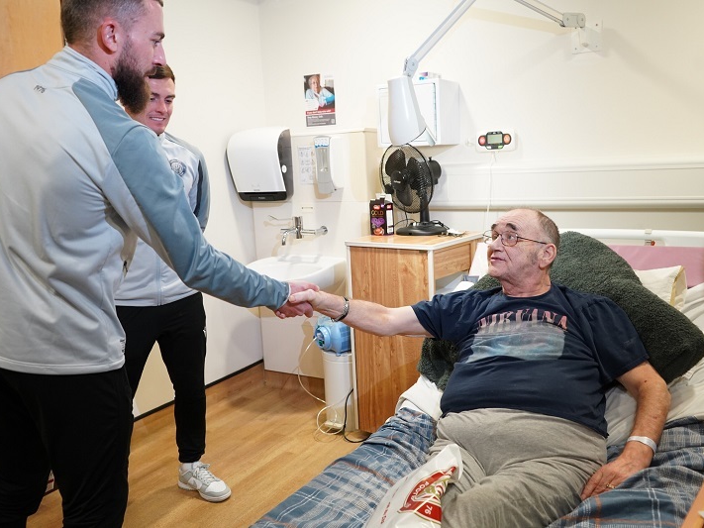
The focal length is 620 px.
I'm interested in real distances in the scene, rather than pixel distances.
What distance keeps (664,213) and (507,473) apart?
1718 millimetres

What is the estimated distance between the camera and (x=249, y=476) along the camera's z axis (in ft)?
8.94

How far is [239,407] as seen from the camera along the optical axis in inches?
138

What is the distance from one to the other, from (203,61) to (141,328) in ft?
6.04

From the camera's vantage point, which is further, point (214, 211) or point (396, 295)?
point (214, 211)

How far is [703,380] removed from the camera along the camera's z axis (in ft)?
6.20

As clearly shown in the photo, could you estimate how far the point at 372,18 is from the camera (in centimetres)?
342

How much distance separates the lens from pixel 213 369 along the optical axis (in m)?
3.68

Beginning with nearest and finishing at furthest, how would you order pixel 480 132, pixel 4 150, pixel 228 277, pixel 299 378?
1. pixel 4 150
2. pixel 228 277
3. pixel 480 132
4. pixel 299 378

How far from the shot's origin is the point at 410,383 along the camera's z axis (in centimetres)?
287

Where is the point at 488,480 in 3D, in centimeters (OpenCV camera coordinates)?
(34, 54, 155)

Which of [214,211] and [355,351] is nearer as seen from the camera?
[355,351]

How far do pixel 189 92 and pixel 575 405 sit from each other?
2.65m

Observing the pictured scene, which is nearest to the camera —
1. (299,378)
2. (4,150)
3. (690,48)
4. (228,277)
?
(4,150)

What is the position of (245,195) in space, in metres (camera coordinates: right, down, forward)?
(-0.64, -0.41, 3.77)

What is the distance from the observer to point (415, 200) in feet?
10.3

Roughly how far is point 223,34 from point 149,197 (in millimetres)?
2559

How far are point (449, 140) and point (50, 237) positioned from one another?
2221 millimetres

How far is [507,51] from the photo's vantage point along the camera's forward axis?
3.05 metres

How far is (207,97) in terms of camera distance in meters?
3.55

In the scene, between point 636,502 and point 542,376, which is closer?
point 636,502

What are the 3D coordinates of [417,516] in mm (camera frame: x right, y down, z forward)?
(138, 533, 1311)

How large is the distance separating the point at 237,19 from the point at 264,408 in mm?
2286
